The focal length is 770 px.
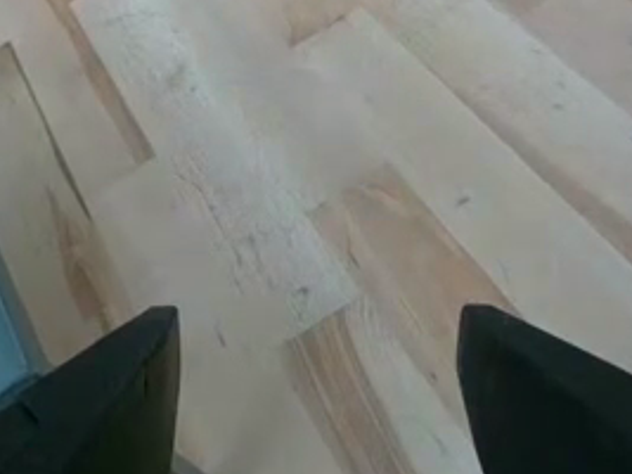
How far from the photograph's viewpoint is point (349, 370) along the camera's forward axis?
11.78 inches

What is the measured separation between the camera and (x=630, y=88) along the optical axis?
331mm

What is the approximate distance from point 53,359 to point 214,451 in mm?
91

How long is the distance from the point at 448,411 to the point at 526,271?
0.205 ft

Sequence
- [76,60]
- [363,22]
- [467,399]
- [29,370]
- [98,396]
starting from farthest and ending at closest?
1. [76,60]
2. [363,22]
3. [29,370]
4. [467,399]
5. [98,396]

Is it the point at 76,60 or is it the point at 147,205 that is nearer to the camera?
the point at 147,205

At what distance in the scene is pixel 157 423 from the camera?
8.9 centimetres

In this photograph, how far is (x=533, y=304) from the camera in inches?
11.59

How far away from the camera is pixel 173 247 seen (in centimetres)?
34.9

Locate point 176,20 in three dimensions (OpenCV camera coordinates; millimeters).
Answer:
(-81, -124, 429)

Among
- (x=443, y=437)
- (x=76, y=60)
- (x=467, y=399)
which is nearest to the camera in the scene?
(x=467, y=399)

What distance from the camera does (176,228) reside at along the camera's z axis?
1.162 ft

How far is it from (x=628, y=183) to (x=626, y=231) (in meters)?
0.021

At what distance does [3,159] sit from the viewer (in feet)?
1.338

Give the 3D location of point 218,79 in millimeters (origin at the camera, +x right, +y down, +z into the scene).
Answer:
(-51, -83, 396)

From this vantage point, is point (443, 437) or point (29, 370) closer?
point (29, 370)

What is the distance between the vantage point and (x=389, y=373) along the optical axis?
29.5 centimetres

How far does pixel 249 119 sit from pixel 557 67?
144 mm

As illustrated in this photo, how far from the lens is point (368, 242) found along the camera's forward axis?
0.325 metres

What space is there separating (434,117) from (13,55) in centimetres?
26.7

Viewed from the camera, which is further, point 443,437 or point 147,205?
point 147,205

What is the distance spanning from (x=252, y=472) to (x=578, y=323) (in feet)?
0.431

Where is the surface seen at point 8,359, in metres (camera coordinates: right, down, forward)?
(-0.072, 0.029, 0.175)
